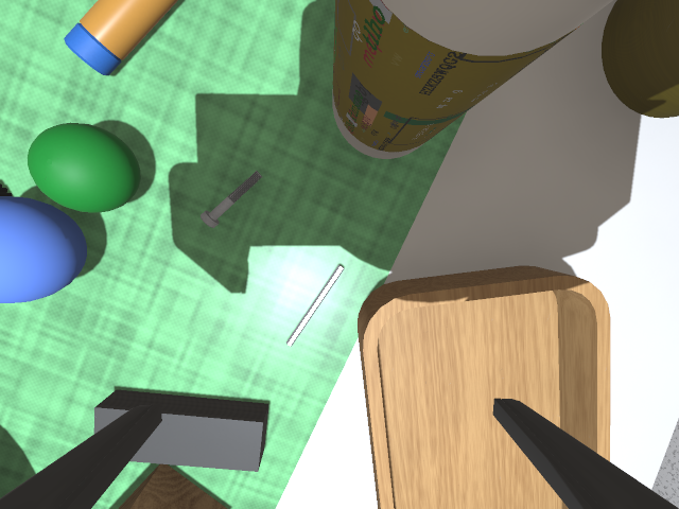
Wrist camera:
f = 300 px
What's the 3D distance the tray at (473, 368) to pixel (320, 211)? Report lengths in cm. 10.5 centimetres
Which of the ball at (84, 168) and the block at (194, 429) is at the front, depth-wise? The ball
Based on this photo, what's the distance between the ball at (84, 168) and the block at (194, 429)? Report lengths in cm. 11.3 centimetres
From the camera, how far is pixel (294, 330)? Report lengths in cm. 14.0 centimetres
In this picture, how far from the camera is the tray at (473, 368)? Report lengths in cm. 14.4 centimetres
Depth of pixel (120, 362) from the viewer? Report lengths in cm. 14.0 centimetres
